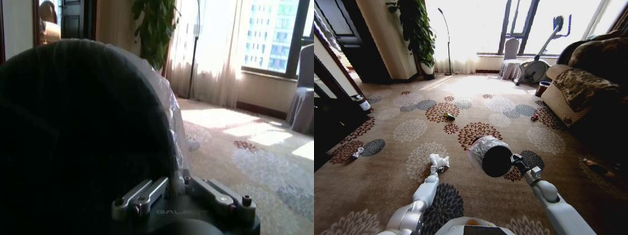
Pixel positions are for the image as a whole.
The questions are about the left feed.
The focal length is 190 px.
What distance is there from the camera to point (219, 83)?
10.483 feet

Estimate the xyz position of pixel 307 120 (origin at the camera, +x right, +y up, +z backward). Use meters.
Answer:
(1.903, -0.031, -2.289)

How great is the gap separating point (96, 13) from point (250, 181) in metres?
2.896

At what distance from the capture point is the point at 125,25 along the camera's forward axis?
3.081m

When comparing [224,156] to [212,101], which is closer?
[224,156]

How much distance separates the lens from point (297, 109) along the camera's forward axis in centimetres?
242.1

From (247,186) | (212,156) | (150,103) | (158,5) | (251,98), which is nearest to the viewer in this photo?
(150,103)

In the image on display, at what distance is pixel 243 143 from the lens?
5.630 ft

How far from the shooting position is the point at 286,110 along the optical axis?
9.346ft

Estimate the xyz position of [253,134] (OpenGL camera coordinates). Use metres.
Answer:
(1.051, -0.136, -2.020)

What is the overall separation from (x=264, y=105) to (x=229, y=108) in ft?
1.865

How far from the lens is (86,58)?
0.670ft

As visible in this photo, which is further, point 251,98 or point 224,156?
point 251,98

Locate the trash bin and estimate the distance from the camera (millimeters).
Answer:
[77, 144], 220 millimeters

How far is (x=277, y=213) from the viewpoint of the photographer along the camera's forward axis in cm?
92.0

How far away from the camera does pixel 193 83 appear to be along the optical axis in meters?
3.435

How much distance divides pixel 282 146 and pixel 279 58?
172.1 cm

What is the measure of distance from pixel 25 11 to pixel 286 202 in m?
2.645
